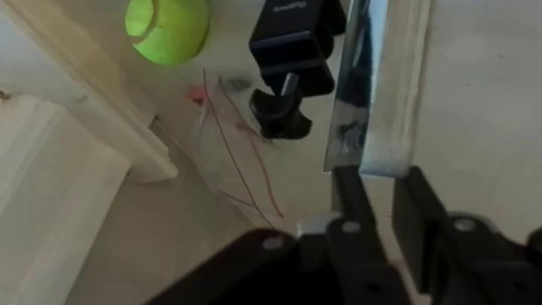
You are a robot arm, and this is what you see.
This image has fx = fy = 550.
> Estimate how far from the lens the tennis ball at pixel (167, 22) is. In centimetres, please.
40.3
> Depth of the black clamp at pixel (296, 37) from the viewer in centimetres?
36.4
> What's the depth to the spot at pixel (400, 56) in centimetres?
15.0
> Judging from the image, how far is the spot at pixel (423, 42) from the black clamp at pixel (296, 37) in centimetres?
22.3
